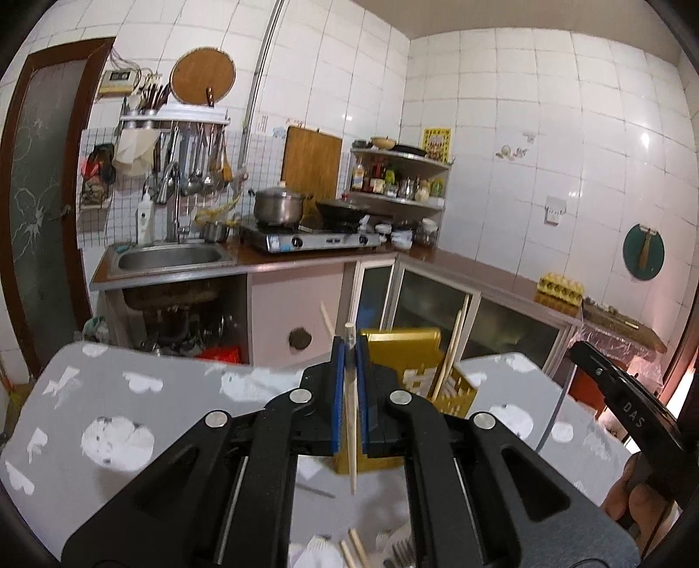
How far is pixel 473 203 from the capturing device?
1.731m

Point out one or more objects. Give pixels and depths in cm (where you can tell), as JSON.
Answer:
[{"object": "chopstick", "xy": [352, 420]}, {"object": "yellow basket", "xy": [406, 350], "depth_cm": 31.0}]

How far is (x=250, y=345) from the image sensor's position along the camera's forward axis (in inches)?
43.30

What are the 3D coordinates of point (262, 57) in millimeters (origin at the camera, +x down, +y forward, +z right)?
(-1272, 1110, -504)

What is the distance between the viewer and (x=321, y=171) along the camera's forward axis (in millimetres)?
1678

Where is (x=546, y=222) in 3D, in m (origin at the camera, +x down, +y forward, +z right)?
(-0.358, 1.363, 1.254)

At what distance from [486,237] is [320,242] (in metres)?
1.181

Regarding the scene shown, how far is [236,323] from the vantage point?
113.2 centimetres

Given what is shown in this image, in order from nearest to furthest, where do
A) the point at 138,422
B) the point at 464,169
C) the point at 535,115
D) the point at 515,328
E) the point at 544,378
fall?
1. the point at 138,422
2. the point at 544,378
3. the point at 515,328
4. the point at 535,115
5. the point at 464,169

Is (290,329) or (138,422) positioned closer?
(138,422)

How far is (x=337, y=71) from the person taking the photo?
4.868 feet

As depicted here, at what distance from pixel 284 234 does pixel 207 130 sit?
2.365ft

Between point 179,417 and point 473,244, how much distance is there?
1.914 metres

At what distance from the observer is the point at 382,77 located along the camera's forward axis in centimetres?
174.6

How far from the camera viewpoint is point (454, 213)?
1.849 meters

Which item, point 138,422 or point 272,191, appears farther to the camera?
point 272,191

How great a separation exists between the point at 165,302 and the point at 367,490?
0.931m

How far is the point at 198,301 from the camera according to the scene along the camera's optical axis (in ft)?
3.077
